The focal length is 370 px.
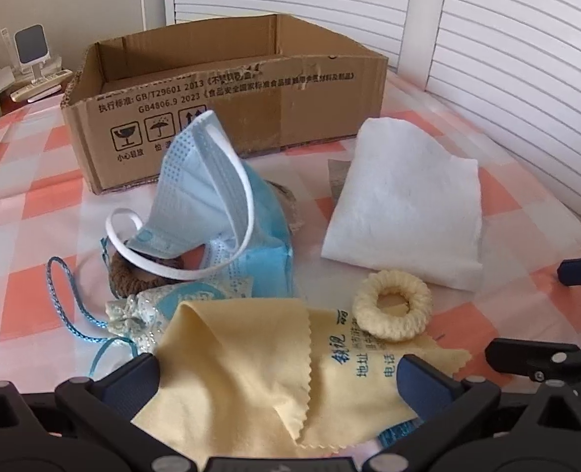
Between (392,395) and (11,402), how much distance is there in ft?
0.465

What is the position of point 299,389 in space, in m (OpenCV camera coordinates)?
(0.004, 0.062, 0.142)

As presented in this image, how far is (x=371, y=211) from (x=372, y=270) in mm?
35

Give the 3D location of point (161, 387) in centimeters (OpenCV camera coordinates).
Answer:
(-5.1, 5.9, 13.1)

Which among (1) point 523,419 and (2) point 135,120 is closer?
(1) point 523,419

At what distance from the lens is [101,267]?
0.206 m

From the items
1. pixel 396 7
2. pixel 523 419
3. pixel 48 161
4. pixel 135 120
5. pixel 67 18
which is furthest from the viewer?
pixel 67 18

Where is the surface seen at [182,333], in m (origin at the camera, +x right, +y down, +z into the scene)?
(-0.041, 0.037, 0.132)

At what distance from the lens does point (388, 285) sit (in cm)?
18.9

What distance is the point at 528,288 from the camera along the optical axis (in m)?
0.201

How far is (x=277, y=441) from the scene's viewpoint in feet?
0.444

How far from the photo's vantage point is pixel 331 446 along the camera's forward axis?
0.134m

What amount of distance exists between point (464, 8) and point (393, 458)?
51.1cm

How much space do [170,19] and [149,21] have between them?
0.205 ft

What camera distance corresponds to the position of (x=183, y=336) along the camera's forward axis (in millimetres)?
132

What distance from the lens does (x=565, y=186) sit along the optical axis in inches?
15.24

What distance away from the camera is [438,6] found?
0.396 meters

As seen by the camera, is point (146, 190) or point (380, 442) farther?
point (146, 190)

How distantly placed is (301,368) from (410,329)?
0.059 metres

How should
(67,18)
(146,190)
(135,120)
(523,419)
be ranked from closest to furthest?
1. (523,419)
2. (135,120)
3. (146,190)
4. (67,18)

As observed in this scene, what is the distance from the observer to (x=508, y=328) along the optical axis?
0.179m

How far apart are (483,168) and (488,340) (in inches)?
7.41
